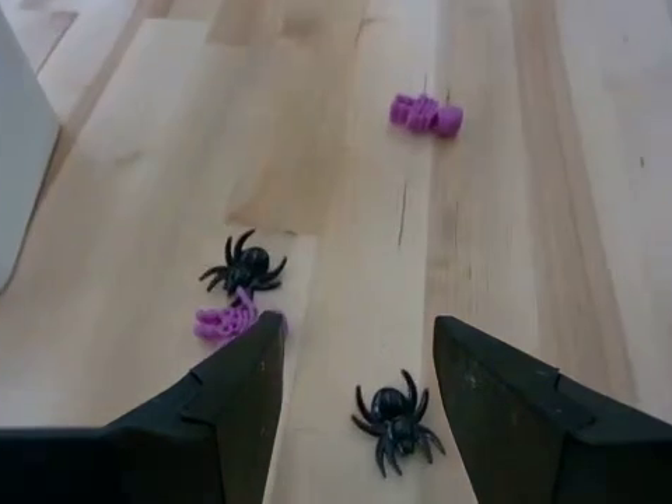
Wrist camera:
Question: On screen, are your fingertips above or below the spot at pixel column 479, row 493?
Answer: In the photo, the fingertips are above the spot at pixel column 479, row 493.

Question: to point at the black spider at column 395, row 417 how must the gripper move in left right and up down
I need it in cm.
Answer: The move is 1.6 cm to the right and 4.9 cm down.

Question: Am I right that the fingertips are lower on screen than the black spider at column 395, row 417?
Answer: No.

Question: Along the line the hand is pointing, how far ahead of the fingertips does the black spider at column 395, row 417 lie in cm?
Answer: Approx. 3.0 cm.

